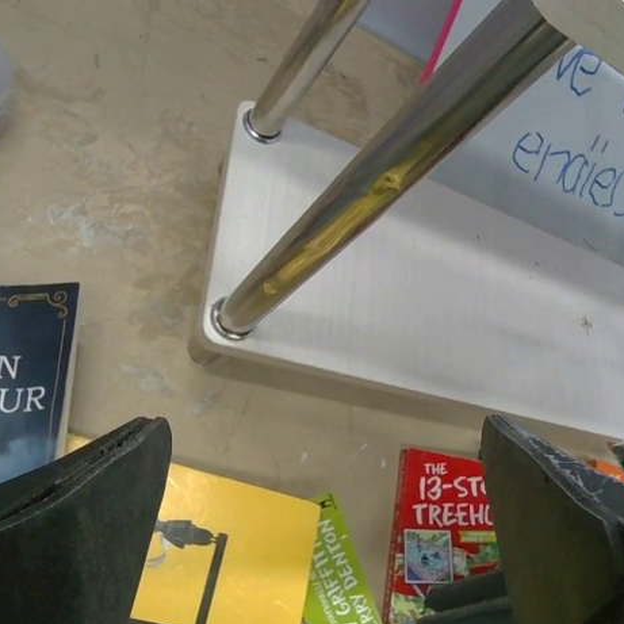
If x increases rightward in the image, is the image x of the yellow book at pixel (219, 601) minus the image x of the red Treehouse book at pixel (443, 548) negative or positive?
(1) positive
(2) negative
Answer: (2)
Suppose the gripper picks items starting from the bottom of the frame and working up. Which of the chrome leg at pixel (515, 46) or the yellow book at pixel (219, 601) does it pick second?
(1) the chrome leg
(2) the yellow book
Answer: (1)
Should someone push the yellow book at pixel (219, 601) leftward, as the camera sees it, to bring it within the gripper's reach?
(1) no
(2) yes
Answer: (1)
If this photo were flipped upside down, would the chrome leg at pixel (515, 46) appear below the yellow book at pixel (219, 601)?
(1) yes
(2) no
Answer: (1)
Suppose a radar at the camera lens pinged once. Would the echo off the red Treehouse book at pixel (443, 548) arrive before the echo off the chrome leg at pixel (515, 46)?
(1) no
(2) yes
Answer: (1)
